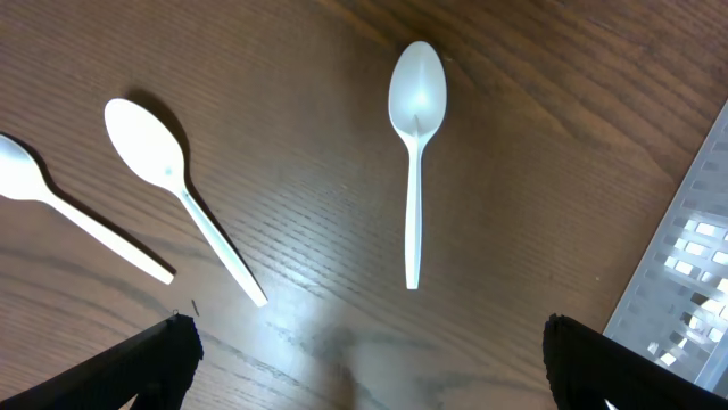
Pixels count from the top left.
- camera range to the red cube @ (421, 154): Red cube not visible.
- the point at (372, 385) depth from viewpoint: 290 mm.
- loose white plastic spoon in frame: Yes.
